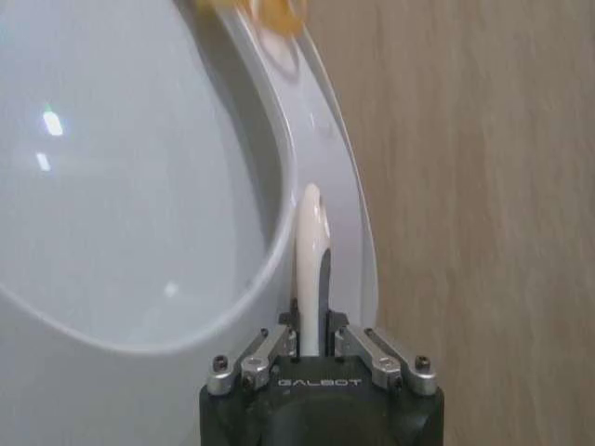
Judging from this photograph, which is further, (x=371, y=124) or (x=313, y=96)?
(x=371, y=124)

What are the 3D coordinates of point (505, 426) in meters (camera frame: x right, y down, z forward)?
(0.302, 0.218, 0.443)

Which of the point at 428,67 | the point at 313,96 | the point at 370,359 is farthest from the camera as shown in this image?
the point at 428,67

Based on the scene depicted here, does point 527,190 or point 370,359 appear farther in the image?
point 527,190

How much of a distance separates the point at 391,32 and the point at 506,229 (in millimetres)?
346

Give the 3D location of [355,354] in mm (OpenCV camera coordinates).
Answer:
(26, 45, 143)

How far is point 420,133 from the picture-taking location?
54.3 cm

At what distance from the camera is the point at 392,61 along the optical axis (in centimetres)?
58.4

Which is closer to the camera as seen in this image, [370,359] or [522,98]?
[370,359]

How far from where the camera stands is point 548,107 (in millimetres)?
419

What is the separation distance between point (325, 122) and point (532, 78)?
36.3cm

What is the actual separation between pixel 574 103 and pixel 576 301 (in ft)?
0.648

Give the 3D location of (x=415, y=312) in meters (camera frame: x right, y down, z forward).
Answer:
(0.206, 0.113, 0.541)

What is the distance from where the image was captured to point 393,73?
58.2cm

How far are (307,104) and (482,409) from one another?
1.463 ft

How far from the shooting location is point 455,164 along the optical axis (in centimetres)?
50.2

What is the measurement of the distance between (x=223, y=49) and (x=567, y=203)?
45.8 centimetres

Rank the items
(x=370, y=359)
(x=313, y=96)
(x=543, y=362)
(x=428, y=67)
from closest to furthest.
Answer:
1. (x=370, y=359)
2. (x=313, y=96)
3. (x=543, y=362)
4. (x=428, y=67)

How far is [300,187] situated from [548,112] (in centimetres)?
40.8

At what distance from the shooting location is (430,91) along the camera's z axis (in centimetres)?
53.2

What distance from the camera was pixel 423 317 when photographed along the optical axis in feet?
1.740

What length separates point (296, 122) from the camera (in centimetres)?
24.9

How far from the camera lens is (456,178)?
0.499 m
